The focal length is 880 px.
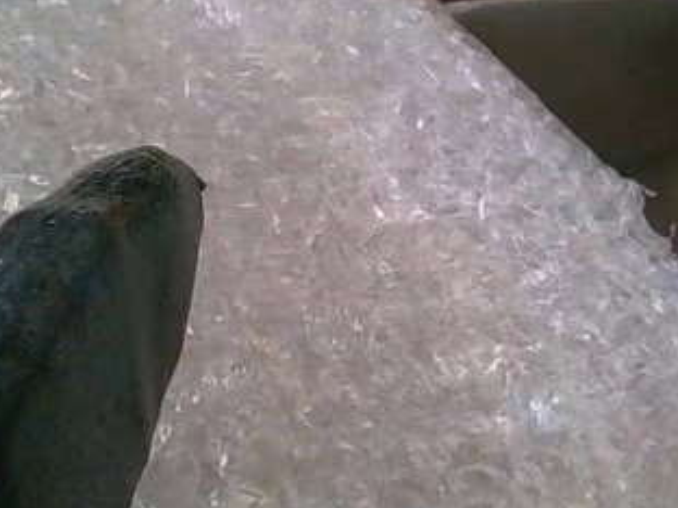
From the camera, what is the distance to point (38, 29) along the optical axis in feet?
0.579

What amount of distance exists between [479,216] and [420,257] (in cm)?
1.7

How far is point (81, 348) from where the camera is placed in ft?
0.238

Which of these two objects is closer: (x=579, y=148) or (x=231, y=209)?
(x=231, y=209)

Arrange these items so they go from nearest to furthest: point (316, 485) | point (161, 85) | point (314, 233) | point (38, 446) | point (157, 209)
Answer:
1. point (38, 446)
2. point (157, 209)
3. point (316, 485)
4. point (314, 233)
5. point (161, 85)

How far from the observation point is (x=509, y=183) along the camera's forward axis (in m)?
0.166

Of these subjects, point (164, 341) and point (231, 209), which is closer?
point (164, 341)

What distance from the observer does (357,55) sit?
0.186 metres

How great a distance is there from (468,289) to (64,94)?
0.082 metres

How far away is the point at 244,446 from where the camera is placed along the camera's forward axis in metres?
0.117

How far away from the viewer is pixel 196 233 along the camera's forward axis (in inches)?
3.99

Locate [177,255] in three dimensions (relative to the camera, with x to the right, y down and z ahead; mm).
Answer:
(-17, 0, 95)

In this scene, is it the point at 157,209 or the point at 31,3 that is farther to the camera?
the point at 31,3

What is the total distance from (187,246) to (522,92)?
0.362 feet

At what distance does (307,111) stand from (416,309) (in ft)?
0.170

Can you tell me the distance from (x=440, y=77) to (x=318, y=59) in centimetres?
2.7

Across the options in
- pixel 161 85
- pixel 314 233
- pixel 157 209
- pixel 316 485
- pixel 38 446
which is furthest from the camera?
pixel 161 85

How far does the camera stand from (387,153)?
0.166 meters

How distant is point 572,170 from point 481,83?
1.19 inches

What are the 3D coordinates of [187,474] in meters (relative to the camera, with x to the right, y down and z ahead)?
(-0.018, 0.027, 0.113)

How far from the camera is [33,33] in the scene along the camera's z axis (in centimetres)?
17.5

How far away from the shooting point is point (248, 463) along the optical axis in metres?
0.115

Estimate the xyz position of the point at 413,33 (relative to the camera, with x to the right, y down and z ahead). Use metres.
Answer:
(0.017, -0.051, 0.196)
